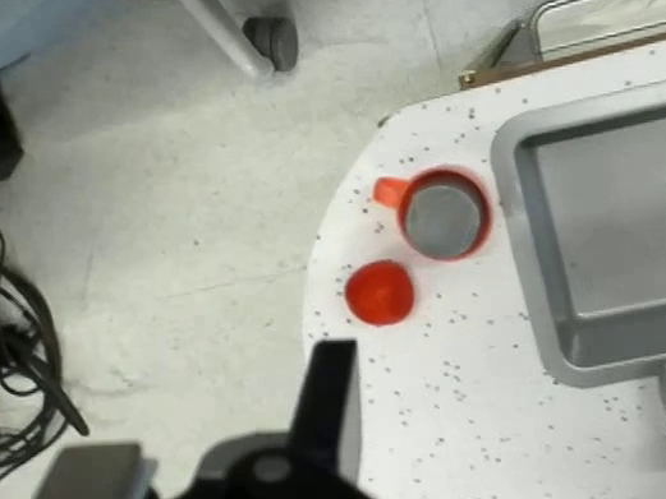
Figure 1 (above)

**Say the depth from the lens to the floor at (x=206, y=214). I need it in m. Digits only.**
1.267

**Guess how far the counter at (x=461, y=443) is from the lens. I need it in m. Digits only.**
0.641

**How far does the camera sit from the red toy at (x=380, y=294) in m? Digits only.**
0.594

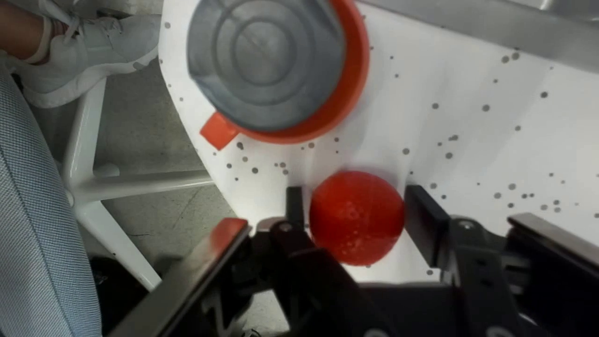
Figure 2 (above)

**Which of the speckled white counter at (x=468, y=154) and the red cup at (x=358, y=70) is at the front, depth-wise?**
red cup

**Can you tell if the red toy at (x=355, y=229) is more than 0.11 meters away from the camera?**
yes

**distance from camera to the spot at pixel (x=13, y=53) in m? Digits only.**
0.522

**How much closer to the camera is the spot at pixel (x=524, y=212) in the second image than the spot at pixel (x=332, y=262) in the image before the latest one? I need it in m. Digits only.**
0.466

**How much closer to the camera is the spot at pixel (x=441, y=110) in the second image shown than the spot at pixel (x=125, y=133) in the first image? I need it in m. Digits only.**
1.113

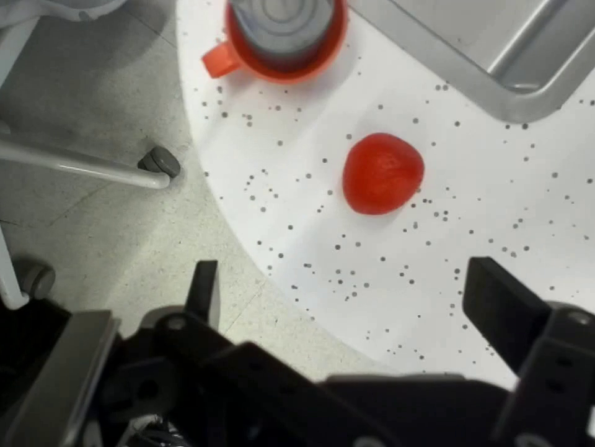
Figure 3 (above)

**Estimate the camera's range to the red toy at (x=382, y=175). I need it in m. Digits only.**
0.248

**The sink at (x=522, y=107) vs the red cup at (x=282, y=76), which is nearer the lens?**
red cup

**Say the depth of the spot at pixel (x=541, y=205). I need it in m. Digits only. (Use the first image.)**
0.576

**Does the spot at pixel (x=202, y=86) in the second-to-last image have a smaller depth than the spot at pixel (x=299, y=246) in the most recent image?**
yes

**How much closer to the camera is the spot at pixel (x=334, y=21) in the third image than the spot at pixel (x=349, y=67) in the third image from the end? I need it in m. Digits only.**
0.948

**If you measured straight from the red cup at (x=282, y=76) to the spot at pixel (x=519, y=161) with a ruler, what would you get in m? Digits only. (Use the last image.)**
0.145

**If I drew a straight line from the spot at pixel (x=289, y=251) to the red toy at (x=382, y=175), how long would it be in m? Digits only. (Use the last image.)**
0.077

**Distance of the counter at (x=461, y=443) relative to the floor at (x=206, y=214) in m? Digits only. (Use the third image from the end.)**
0.698

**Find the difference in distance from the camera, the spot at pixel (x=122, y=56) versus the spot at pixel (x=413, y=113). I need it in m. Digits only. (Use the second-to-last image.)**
0.431

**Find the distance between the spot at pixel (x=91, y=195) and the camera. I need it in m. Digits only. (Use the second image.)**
0.651

